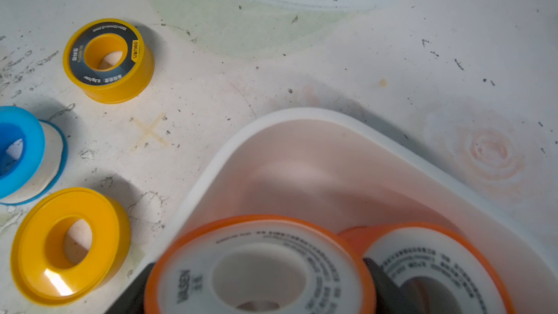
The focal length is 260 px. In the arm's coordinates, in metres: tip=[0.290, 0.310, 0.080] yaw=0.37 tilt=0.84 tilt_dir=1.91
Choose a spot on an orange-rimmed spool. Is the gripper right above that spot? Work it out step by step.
Orange-rimmed spool: at (328, 283)
Going straight down, the gripper lands at: (251, 255)
Gap right in the picture ≈ 0.017 m
Gap up in the picture ≈ 0.001 m
Picture right, in the arm's axes = (cos(yaw), sin(yaw)) = (cos(0.37), sin(0.37)) = (0.932, 0.362)
Picture up, in the arm's axes = (-sin(yaw), cos(yaw)) = (-0.362, 0.932)
Move = gap right × picture right + gap up × picture up = 0.017 × (0.932, 0.362) + 0.001 × (-0.362, 0.932) = (0.015, 0.007) m
Target = tip + move = (0.290, 0.310) + (0.015, 0.007) = (0.305, 0.317) m
Length of the move = √(0.015² + 0.007²) = 0.017 m
Lined up (within 0.02 m)? 0.017 < 0.02, so yes
